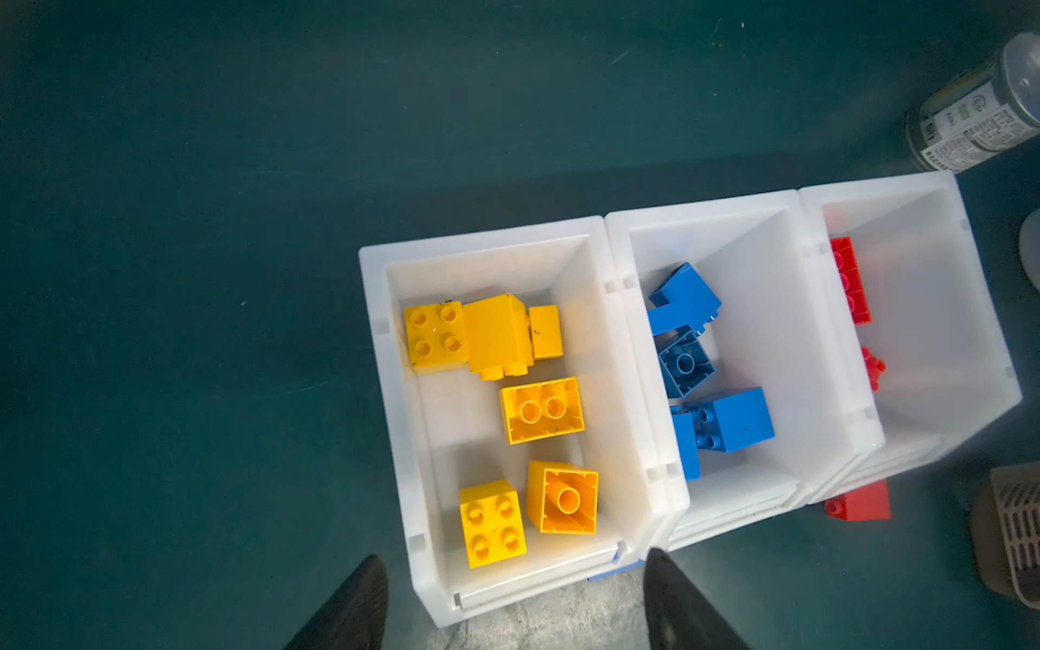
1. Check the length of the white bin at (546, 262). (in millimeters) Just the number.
183
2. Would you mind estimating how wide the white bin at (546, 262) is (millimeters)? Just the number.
119
